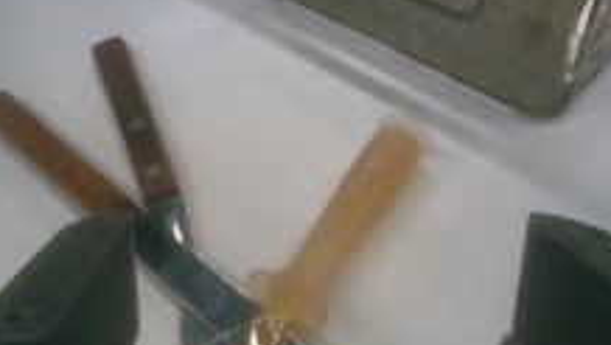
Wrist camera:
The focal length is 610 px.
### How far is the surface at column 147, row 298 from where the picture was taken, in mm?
198 mm.

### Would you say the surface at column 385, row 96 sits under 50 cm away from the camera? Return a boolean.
True

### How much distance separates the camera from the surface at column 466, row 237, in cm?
I'd say 20 cm.

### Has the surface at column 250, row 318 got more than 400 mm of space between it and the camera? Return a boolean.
False

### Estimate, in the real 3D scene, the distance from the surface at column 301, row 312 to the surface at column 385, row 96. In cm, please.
My estimate is 10 cm.

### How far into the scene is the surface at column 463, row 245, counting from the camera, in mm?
Roughly 199 mm.

